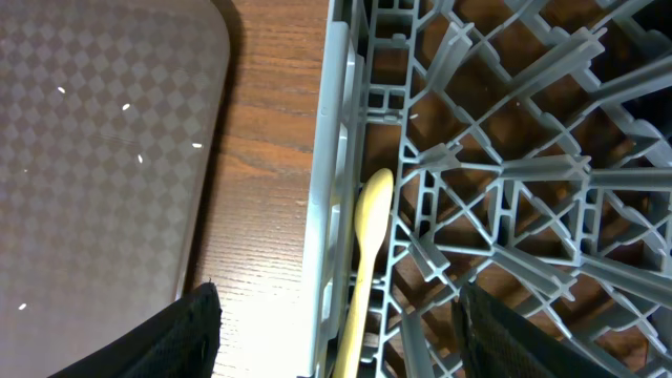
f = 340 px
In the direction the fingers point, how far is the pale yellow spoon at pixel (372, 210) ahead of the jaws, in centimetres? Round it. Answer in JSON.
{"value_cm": 11}
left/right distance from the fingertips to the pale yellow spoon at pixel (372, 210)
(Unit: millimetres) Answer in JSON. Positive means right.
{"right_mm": 24}
